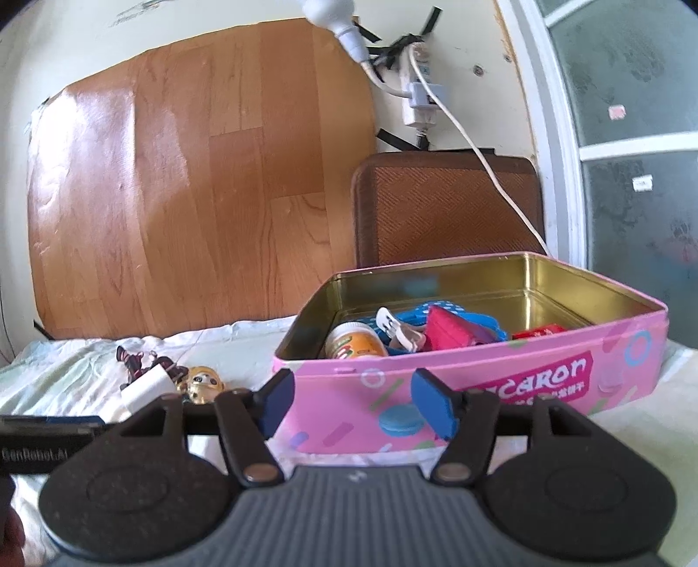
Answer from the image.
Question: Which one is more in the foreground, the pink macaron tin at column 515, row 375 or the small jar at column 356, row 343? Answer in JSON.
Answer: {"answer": "pink macaron tin"}

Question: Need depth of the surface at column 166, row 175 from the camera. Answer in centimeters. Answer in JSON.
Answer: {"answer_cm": 43.9}

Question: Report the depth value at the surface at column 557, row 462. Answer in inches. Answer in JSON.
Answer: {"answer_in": 2.0}

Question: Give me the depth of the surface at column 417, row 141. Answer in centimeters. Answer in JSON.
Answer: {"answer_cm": 50.0}

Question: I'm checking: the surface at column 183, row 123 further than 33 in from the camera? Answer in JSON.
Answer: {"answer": false}

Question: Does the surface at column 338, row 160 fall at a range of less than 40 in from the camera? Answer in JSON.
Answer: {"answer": true}

